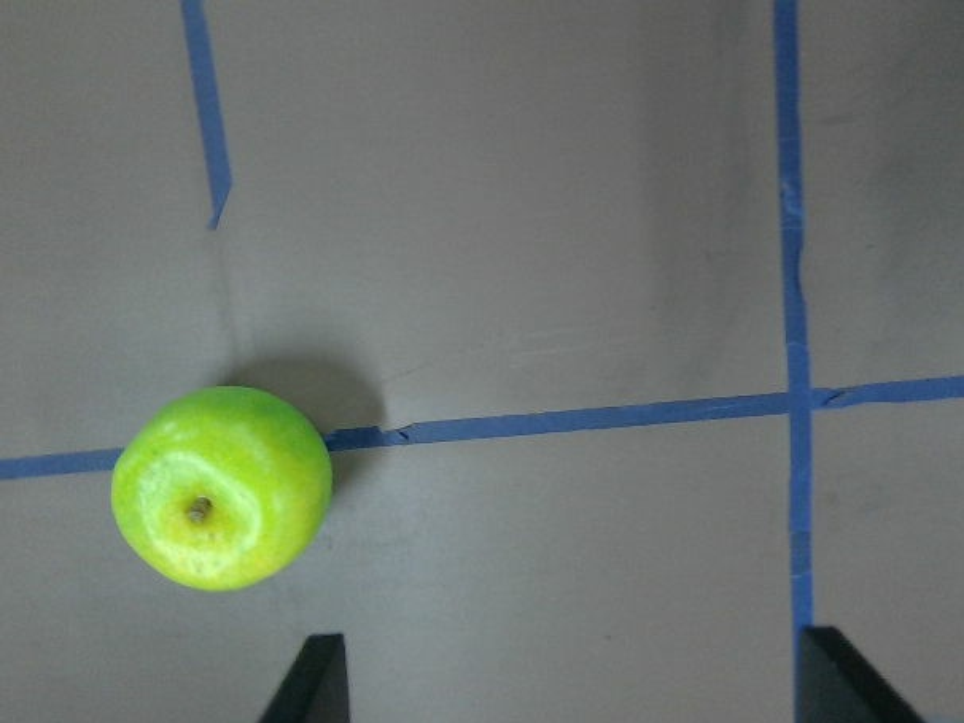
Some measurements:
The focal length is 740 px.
Depth aside, aligning with the lime green apple at pixel <221, 488> needs a move of 122 millimetres to the left and 3 millimetres up.
